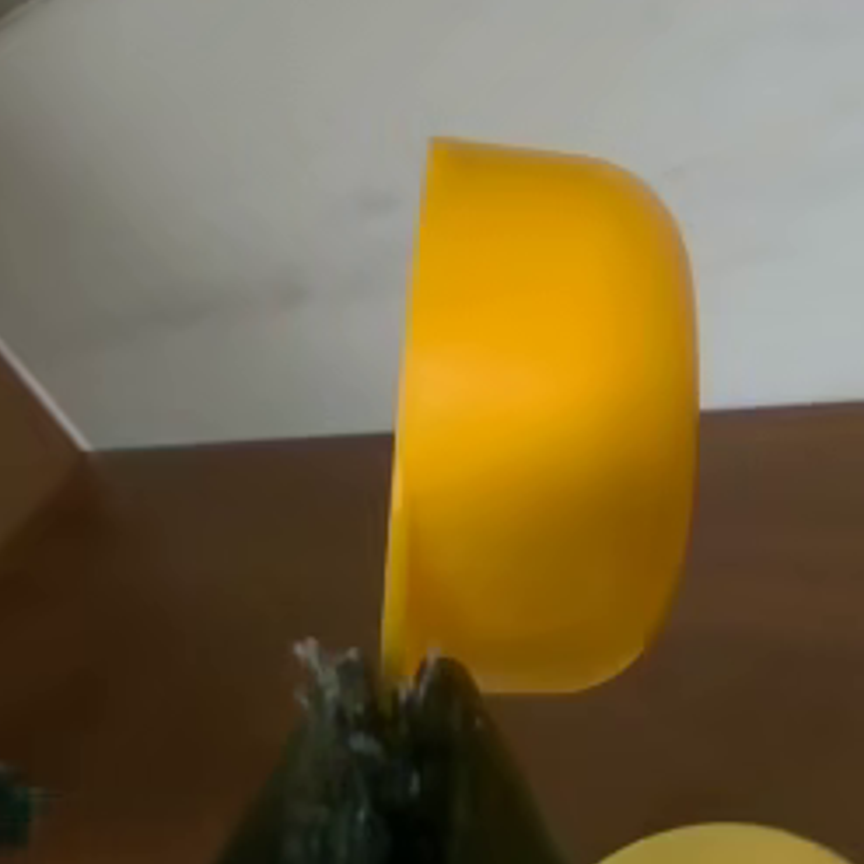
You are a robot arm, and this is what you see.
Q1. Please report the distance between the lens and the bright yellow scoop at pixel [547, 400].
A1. 10.6 cm

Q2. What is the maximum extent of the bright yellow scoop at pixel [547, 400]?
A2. 5.5 cm

